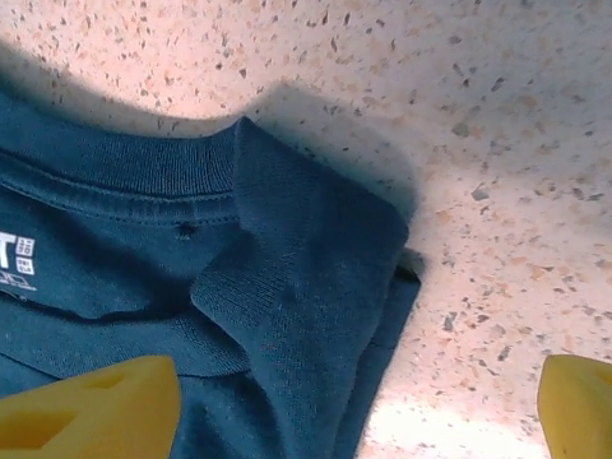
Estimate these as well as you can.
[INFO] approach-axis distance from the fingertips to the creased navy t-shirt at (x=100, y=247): 0.057m
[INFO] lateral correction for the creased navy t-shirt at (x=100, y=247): left
